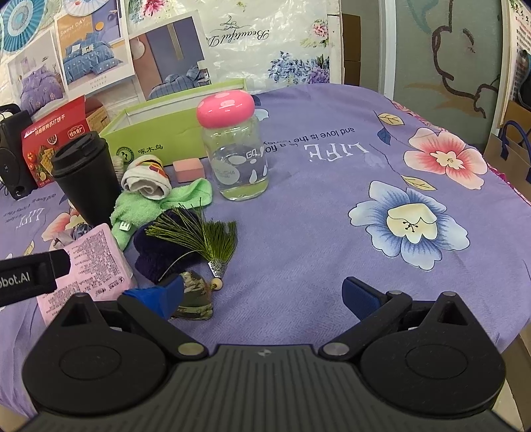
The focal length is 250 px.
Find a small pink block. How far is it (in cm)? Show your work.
Position in the image: (188, 170)
Edge pixels: (174, 173), (203, 167)
Size in pixels = √((203 - 174)² + (173 - 167)²) = 30 px
True size ≈ 4.3 cm
Depth = focal length × true size / size in pixels = 250 × 4.3 / 30 = 35.8 cm
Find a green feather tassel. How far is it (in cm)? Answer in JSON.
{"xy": [205, 240], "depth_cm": 22.0}
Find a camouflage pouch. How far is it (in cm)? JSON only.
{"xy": [195, 296], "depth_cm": 17.8}
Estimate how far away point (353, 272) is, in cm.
19.9
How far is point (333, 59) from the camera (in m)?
0.532
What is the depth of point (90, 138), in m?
0.233
